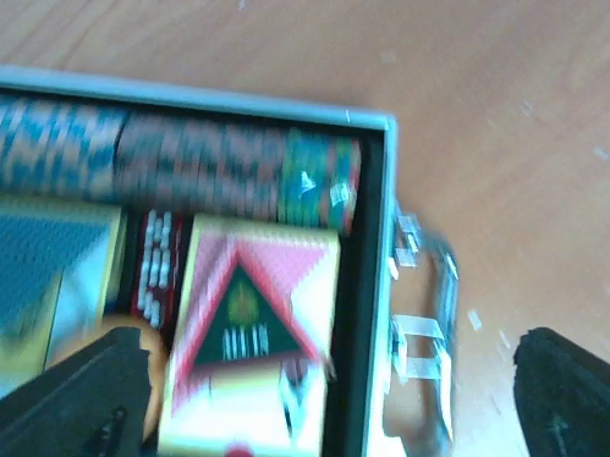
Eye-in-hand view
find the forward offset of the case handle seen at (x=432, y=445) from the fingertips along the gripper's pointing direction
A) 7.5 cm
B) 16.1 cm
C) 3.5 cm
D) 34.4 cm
A)

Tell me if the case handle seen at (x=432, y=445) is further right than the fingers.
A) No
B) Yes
B)

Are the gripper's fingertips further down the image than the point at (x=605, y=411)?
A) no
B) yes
A)

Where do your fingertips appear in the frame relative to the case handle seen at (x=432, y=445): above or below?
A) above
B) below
A)

